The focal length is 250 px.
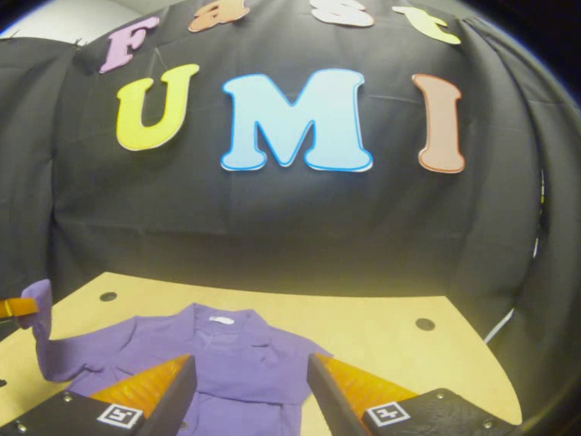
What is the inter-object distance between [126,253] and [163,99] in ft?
1.909

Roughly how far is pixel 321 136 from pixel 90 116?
0.856 meters

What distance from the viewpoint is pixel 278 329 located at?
444 millimetres

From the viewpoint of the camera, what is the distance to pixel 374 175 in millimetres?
534

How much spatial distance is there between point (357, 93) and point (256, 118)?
253 millimetres

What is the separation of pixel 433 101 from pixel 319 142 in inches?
13.29

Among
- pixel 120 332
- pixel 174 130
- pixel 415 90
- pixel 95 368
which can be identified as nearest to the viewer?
pixel 95 368

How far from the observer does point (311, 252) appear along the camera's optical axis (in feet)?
1.957

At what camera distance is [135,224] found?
25.99 inches

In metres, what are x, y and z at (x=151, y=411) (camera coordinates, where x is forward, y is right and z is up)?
(0.057, -0.053, -0.086)

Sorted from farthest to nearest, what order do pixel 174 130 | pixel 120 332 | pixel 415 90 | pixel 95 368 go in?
pixel 174 130, pixel 415 90, pixel 120 332, pixel 95 368

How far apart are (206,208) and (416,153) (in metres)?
0.549

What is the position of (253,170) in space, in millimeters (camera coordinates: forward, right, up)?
(581, -86, 131)

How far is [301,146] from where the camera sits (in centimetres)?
54.1

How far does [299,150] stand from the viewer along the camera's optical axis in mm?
544

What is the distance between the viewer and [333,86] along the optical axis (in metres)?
0.497

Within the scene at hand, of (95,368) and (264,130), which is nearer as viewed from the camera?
(95,368)

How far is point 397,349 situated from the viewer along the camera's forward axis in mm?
362

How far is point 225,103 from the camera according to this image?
0.577 m

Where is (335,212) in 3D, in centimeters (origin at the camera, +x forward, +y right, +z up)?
(56.8, 10.5, 1.5)

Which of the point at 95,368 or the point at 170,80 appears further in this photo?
the point at 170,80

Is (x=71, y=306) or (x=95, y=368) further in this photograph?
(x=71, y=306)

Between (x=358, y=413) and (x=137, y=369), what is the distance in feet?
1.191
